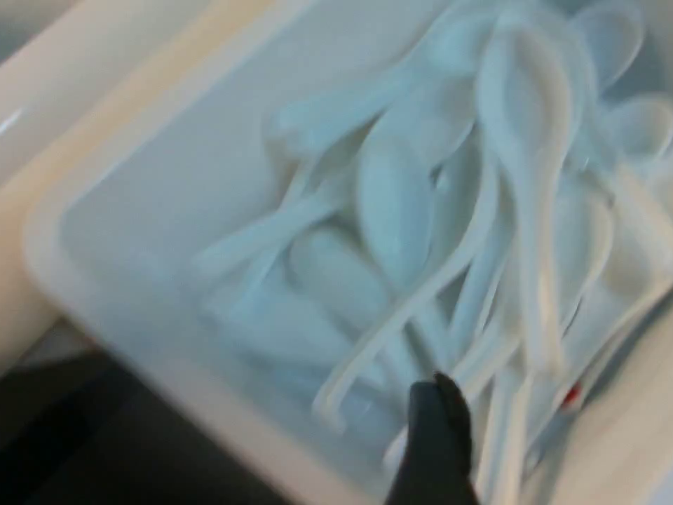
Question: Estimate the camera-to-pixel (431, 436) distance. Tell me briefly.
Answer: Its depth is about 9.4cm.

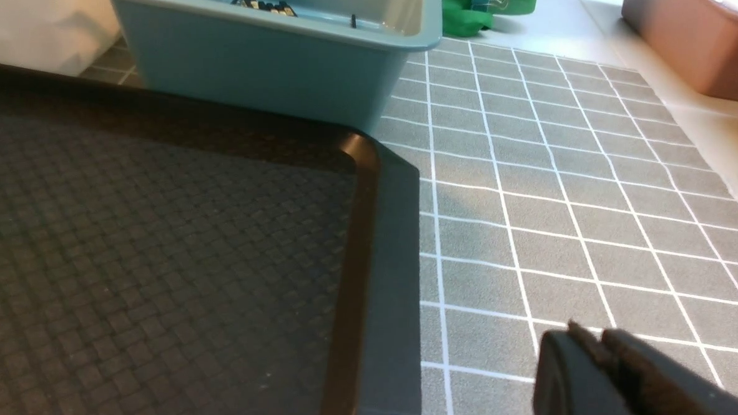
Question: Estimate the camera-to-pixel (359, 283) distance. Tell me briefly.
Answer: Its depth is about 29.0cm.

